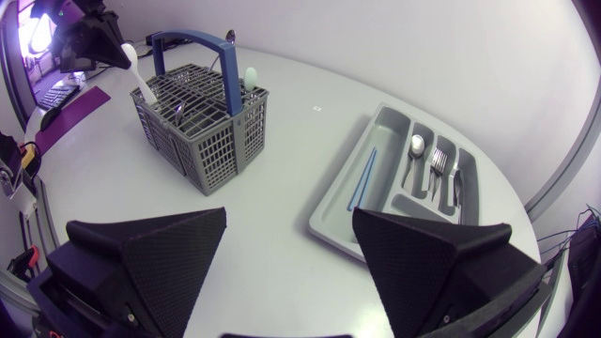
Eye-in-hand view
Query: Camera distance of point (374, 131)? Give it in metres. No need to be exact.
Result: It's roughly 0.46 m from the lens.
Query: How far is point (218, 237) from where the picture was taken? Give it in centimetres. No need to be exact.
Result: It's 9 cm away.
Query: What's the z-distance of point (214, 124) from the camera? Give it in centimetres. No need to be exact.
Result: 25 cm from the camera.
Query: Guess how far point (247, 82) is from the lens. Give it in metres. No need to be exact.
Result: Approximately 0.30 m.
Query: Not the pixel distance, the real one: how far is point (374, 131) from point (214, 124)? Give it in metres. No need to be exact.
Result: About 0.36 m, straight-line.
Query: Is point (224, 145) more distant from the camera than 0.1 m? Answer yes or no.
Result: Yes
